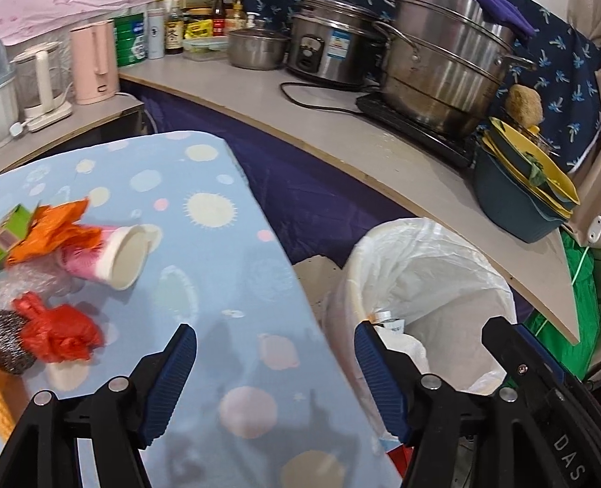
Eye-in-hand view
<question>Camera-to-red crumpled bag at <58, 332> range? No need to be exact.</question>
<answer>16 cm</answer>
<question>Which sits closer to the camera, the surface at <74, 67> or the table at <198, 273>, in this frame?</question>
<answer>the table at <198, 273></answer>
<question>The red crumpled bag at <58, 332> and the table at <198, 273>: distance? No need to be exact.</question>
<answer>15 cm</answer>
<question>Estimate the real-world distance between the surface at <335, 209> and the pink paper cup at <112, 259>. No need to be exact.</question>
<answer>46 cm</answer>
